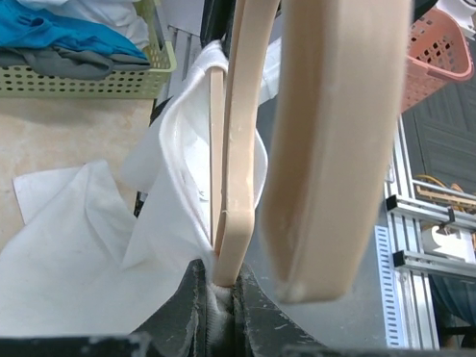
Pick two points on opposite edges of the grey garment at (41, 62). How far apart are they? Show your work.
Real size: about 3.5 cm
Edge pixels: (40, 74), (43, 49)
Apparent size = sqrt((43 - 40)^2 + (74 - 49)^2) = 25 px
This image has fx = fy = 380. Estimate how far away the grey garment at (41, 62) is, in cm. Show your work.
Depth = focal length * real size / apparent size = 380 * 3.5 / 25 = 53.2 cm
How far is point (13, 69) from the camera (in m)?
0.523
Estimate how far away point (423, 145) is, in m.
2.477
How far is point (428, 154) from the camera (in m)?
2.464
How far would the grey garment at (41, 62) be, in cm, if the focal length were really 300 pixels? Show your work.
Depth = focal length * real size / apparent size = 300 * 3.5 / 25 = 42.0 cm
